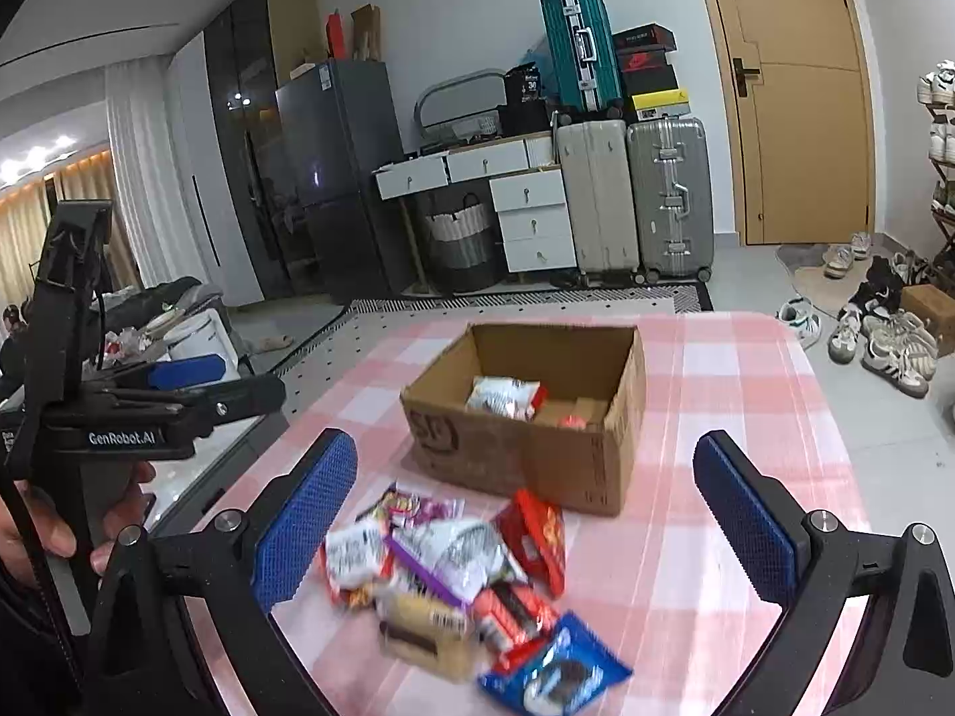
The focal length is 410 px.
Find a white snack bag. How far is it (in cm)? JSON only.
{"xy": [503, 396], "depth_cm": 46.0}
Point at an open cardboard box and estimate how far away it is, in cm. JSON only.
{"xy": [527, 446], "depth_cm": 34.5}
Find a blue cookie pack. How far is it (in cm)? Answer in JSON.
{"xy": [553, 671], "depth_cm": 19.4}
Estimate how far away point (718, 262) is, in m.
2.146
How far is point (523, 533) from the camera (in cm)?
29.9
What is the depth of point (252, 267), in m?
2.971
